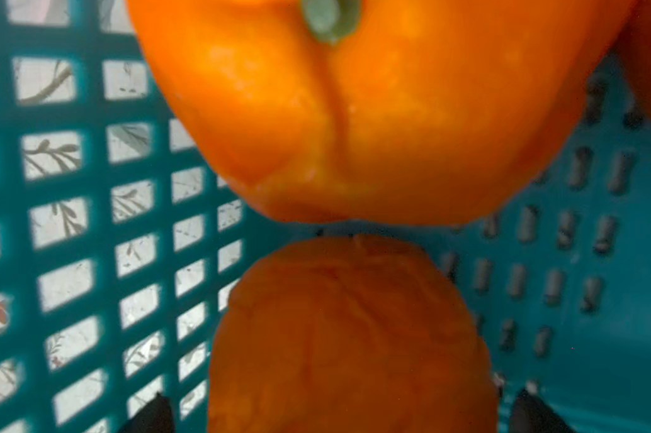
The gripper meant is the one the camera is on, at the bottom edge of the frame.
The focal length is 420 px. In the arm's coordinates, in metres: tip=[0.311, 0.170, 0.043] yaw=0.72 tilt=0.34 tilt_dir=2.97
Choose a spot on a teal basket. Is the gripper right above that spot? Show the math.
Teal basket: at (22, 249)
Spot straight below the gripper: (352, 423)
Offset right in the picture: about -0.050 m
Offset up in the picture: about 0.044 m
Picture right, in the arm's axes = (cos(yaw), sin(yaw)) = (cos(0.72), sin(0.72)) = (0.752, 0.659)
Picture up, in the arm's axes = (-sin(yaw), cos(yaw)) = (-0.659, 0.752)
Move = offset right * picture right + offset up * picture up = -0.050 * (0.752, 0.659) + 0.044 * (-0.659, 0.752) = (-0.067, 0.000) m
Target = tip + move = (0.311, 0.170) + (-0.067, 0.000) = (0.244, 0.170) m
Length of the move = sqrt((-0.067)^2 + 0.000^2) = 0.067 m
Lined up (within 0.02 m)? 0.067 >= 0.02, so no
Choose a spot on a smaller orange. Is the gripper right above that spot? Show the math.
Smaller orange: at (353, 399)
Spot straight below the gripper: (352, 423)
Offset right in the picture: about 0.003 m
Offset up in the picture: about 0.016 m
Picture right, in the arm's axes = (cos(yaw), sin(yaw)) = (cos(0.72), sin(0.72)) = (0.752, 0.659)
Picture up, in the arm's axes = (-sin(yaw), cos(yaw)) = (-0.659, 0.752)
Move = offset right * picture right + offset up * picture up = 0.003 * (0.752, 0.659) + 0.016 * (-0.659, 0.752) = (-0.008, 0.014) m
Target = tip + move = (0.311, 0.170) + (-0.008, 0.014) = (0.303, 0.184) m
Length of the move = sqrt((-0.008)^2 + 0.014^2) = 0.016 m
Lined up (within 0.02 m)? 0.016 < 0.02, so yes
